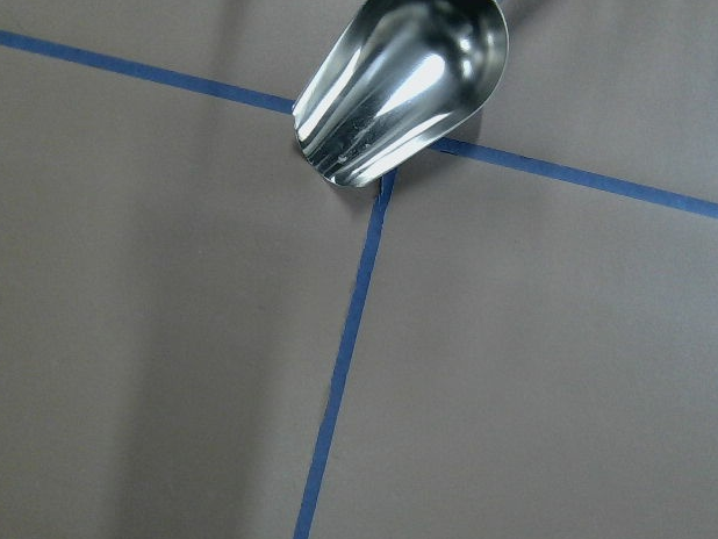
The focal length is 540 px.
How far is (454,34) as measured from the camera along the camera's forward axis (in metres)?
0.343

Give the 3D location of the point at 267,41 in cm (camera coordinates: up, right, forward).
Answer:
(15.6, -6.2, 36.6)

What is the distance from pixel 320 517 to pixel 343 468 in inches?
1.46

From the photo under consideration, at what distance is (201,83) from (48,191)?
0.128 meters

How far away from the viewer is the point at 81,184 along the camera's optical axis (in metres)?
0.365

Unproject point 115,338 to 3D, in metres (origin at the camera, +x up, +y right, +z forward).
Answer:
(-0.047, -0.166, 0.366)

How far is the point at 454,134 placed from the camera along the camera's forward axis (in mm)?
369

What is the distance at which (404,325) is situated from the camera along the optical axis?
0.370 metres

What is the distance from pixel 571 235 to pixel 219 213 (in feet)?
0.796

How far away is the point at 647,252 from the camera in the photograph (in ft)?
1.222

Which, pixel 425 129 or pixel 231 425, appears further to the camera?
pixel 231 425

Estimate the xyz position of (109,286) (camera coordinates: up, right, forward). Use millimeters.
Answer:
(-11, -170, 366)

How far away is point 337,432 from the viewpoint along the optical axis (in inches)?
14.57

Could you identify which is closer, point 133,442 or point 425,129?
point 425,129

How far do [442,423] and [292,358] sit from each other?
4.43 inches

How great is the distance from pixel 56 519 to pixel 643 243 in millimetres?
446

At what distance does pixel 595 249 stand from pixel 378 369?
0.172m

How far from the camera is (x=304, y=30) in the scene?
1.204ft

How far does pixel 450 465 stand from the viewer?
14.63 inches

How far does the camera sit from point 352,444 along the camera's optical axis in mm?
370
